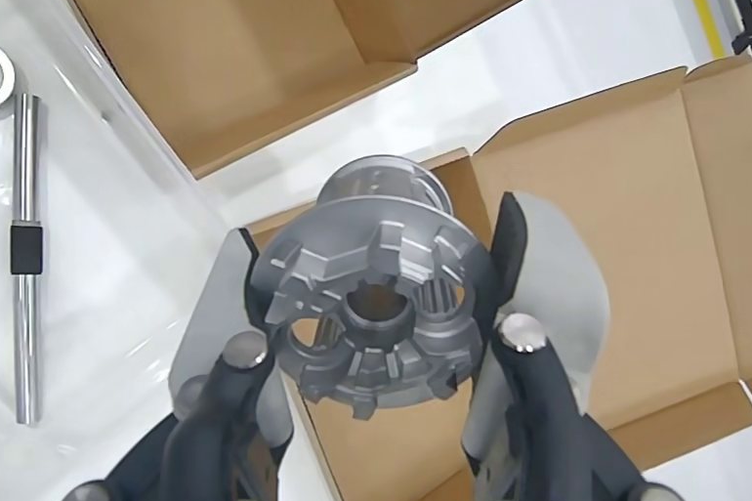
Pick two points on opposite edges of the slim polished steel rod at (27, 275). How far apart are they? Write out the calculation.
Physical span ~ 22.6 cm
Edge pixels: (27, 93), (27, 424)
Apparent span = 424 - 93 = 331 px
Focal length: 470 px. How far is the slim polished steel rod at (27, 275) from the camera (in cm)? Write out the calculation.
Depth = focal length * physical span / apparent span = 470 * 22.6 / 331 = 32.1 cm
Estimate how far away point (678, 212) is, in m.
0.433
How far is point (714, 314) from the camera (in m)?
0.450
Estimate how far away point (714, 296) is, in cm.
44.7
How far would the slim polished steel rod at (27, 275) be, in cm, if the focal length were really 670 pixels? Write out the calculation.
Depth = focal length * physical span / apparent span = 670 * 22.6 / 331 = 45.7 cm
